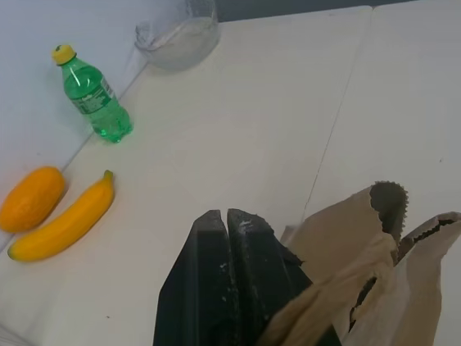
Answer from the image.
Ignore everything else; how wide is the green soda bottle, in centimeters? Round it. 6 centimeters
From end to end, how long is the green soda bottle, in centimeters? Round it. 16 centimeters
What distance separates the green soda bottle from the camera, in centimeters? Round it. 47 centimeters
